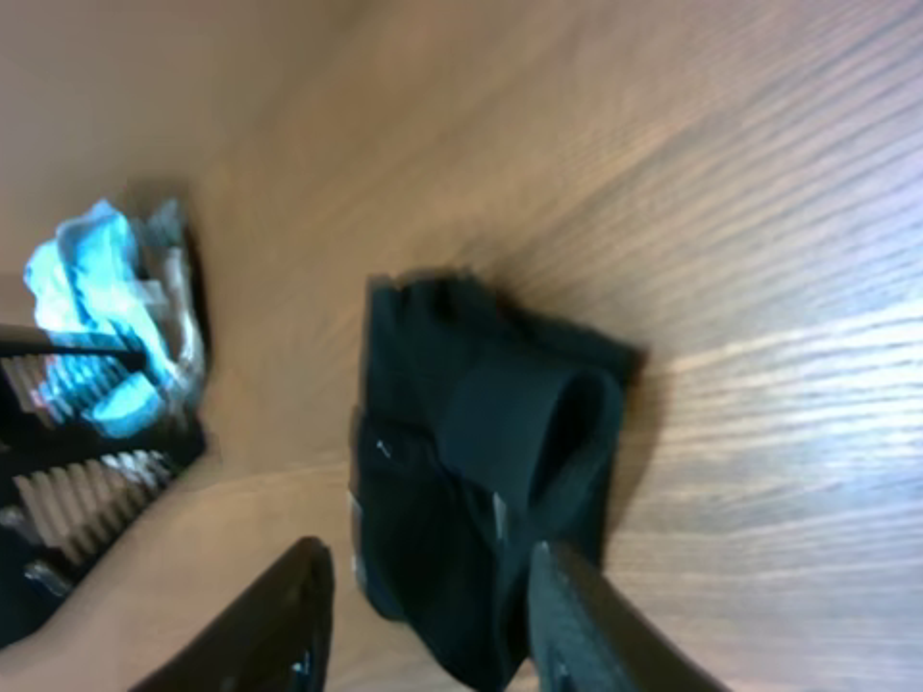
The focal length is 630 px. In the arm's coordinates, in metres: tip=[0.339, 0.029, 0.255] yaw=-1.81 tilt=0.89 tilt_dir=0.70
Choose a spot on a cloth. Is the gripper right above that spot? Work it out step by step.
Cloth: at (493, 383)
Going straight down, the gripper lands at: (845, 442)
Error right in the image: about -0.141 m
Error up in the image: about 0.025 m
Image right, in the arm's axes = (cos(yaw), sin(yaw)) = (cos(-1.81), sin(-1.81)) = (-0.237, -0.972)
Image up, in the arm's axes = (-sin(yaw), cos(yaw)) = (0.972, -0.237)
Move = error right * image right + error up * image up = -0.141 * (-0.237, -0.972) + 0.025 * (0.972, -0.237) = (0.058, 0.131) m
New position = tip + move = (0.339, 0.029) + (0.058, 0.131) = (0.397, 0.160) m
Length of the move = sqrt(0.058^2 + 0.131^2) = 0.143 m
Lined up (within 0.02 m)? 0.143 >= 0.02, so no
